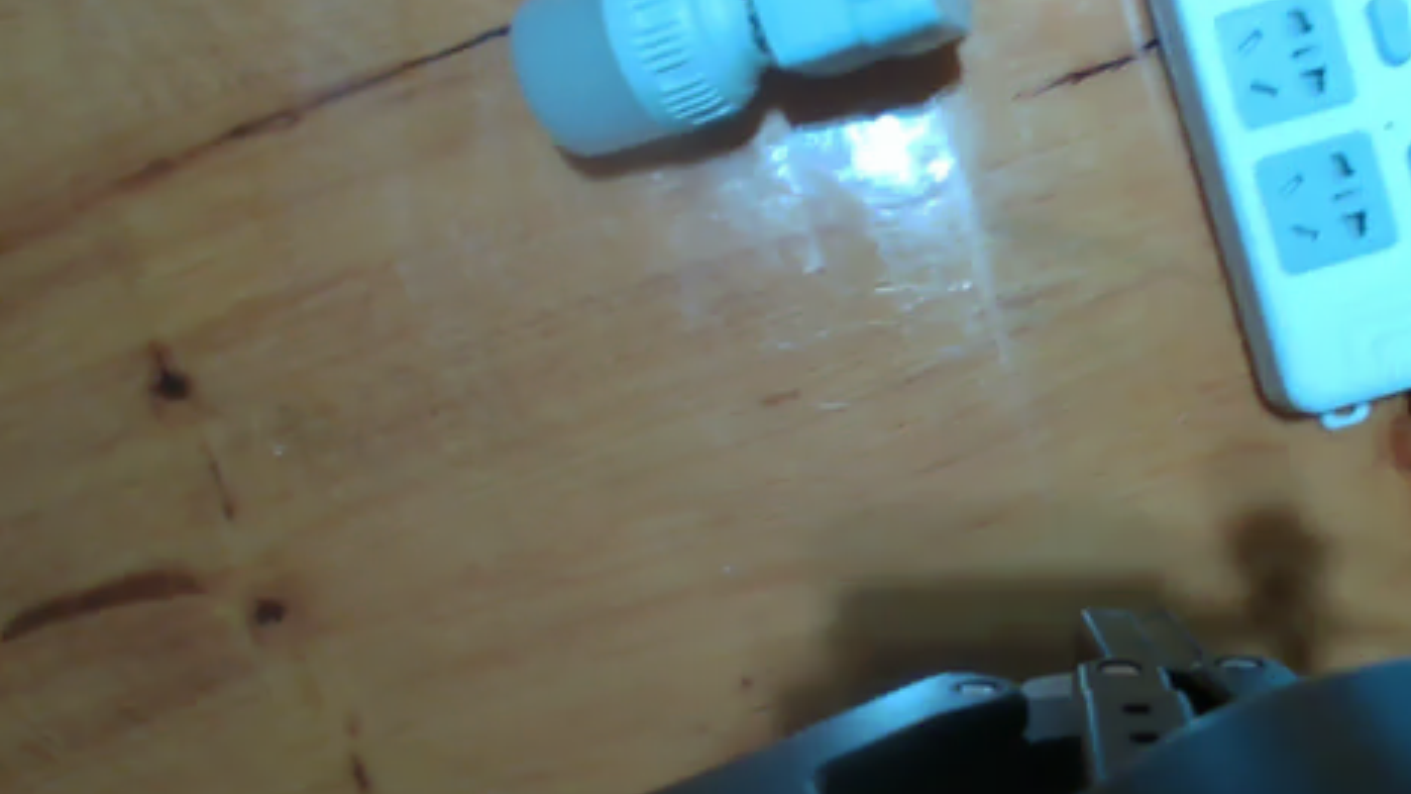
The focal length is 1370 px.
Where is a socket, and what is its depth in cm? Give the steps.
Location: (1288, 68)
Edges: (1227, 75), (1343, 43)
Size in pixels = √((1343 − 1227)² + (75 − 43)²) = 120 px
Physical size ≈ 3.3 cm
Distance = focal length × physical size / size in pixels = 1370 × 3.3 / 120 = 37.7 cm
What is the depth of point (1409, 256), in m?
0.386
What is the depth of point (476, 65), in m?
0.414
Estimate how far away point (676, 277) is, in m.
0.415
